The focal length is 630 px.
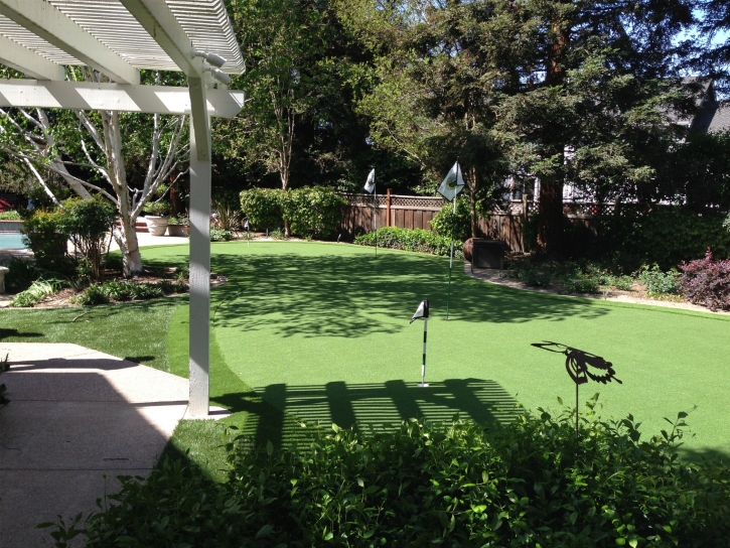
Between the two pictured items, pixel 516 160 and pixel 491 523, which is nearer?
pixel 491 523

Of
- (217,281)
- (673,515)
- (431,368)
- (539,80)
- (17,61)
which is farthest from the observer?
(539,80)

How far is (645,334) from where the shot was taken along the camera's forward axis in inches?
337

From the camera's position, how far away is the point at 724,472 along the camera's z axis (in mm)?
3143

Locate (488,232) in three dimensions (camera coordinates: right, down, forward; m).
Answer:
(3.50, -1.18, 17.75)

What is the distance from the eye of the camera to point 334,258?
16.5 m

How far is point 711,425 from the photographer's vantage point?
17.2 ft

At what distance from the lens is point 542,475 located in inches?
124

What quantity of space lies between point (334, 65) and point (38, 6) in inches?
708

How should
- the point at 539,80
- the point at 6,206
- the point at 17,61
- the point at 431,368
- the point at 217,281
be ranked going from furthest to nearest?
the point at 6,206 > the point at 539,80 > the point at 217,281 > the point at 431,368 > the point at 17,61

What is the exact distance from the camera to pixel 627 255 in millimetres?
13391

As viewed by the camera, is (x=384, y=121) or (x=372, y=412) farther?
(x=384, y=121)

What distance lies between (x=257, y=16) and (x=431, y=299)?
7238 mm

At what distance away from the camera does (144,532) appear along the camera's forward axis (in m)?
2.54

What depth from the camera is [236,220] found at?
2273cm

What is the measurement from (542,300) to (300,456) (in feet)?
28.2

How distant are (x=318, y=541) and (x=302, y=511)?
0.53ft

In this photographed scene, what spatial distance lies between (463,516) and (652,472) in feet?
3.33

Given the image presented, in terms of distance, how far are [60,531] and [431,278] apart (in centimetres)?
1093

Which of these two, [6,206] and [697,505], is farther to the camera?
[6,206]

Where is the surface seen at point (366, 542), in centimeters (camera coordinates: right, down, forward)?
(0, 115, 269)

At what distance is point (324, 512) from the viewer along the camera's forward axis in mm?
2707

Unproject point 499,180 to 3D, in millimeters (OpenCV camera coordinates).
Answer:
(3186, -2200, 14836)
